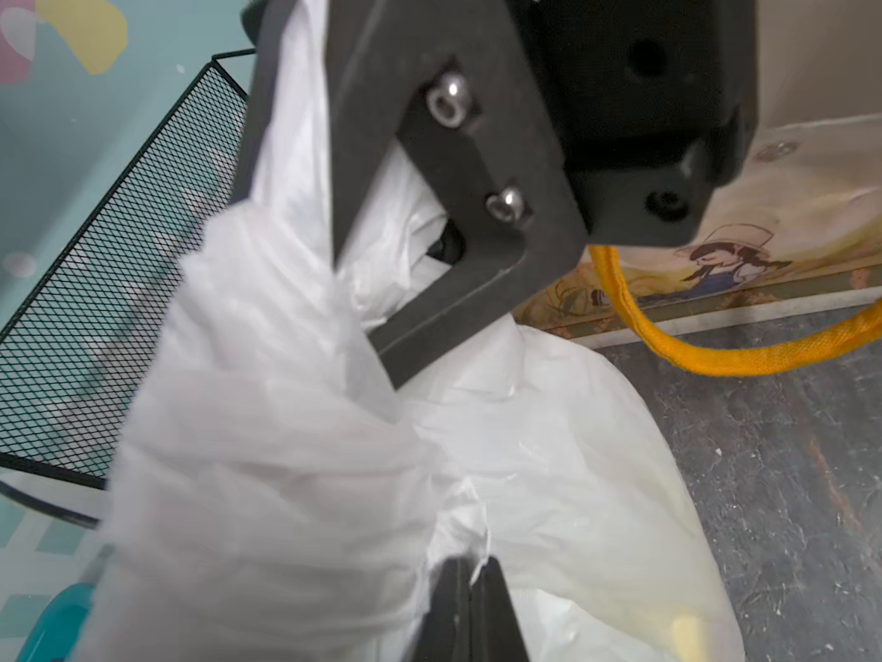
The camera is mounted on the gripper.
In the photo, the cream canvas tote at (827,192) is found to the right of the gripper.
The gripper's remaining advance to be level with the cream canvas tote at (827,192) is 13.2 cm.
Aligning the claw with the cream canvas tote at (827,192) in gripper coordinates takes 16.1 cm right and 5.9 cm up.
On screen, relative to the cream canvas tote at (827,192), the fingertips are lower.
